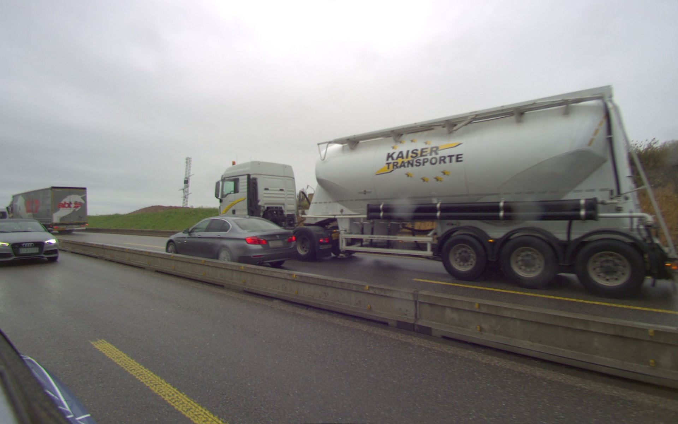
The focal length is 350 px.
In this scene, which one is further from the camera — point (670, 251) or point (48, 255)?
point (48, 255)

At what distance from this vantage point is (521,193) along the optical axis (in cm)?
734

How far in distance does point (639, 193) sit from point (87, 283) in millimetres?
11346

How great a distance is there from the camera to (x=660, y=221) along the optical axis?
6131 millimetres

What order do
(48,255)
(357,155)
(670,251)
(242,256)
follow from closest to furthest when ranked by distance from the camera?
1. (670,251)
2. (242,256)
3. (357,155)
4. (48,255)

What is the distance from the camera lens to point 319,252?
24.4 ft

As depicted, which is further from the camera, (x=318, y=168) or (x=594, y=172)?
(x=318, y=168)

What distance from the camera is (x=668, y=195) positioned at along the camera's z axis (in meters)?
6.06

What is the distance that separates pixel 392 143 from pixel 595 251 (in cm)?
501

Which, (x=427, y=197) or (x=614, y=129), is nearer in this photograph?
(x=614, y=129)

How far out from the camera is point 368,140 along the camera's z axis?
10.2 meters

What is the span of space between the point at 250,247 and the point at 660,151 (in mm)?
8009

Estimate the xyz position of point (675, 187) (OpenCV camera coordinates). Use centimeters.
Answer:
(588, -38, 606)

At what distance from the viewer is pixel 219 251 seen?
910cm

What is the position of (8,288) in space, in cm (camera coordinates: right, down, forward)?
(-700, 162, 757)

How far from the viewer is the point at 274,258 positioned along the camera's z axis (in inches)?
303

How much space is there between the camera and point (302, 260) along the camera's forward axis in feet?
23.8

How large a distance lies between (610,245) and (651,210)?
34.2 inches

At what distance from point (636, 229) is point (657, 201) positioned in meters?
0.60

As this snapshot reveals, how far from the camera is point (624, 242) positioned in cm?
639

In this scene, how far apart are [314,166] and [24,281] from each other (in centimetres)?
915

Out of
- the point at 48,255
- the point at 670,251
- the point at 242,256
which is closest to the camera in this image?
the point at 670,251

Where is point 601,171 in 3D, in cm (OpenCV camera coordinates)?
(486, -70, 638)
